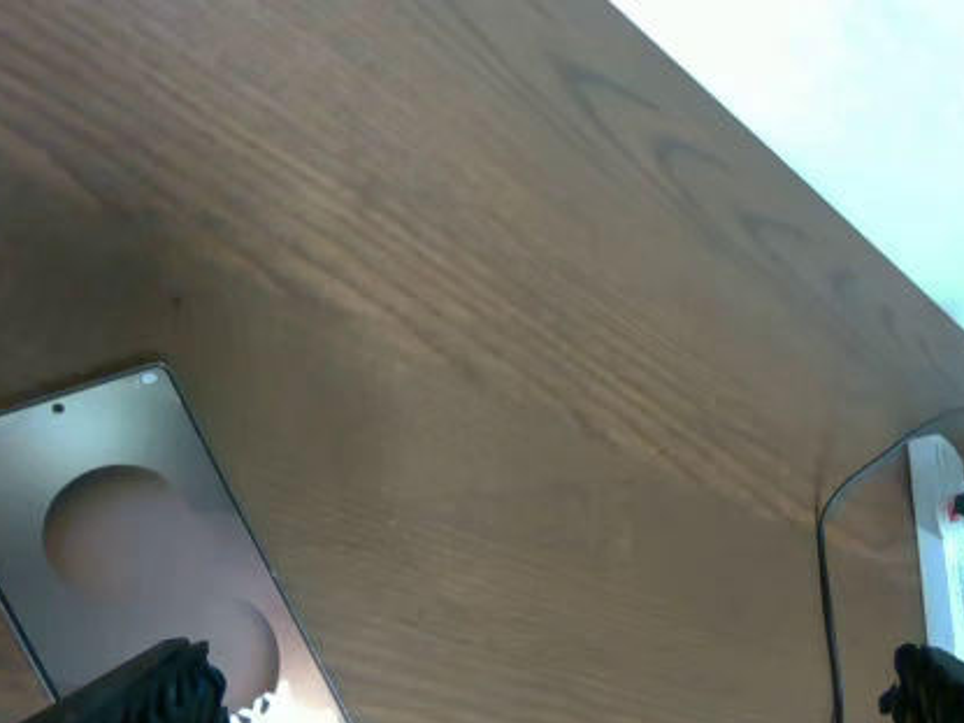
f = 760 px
fingertip approach distance the phone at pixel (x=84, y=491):
0.144m
the phone L/R of the jaws:
Left
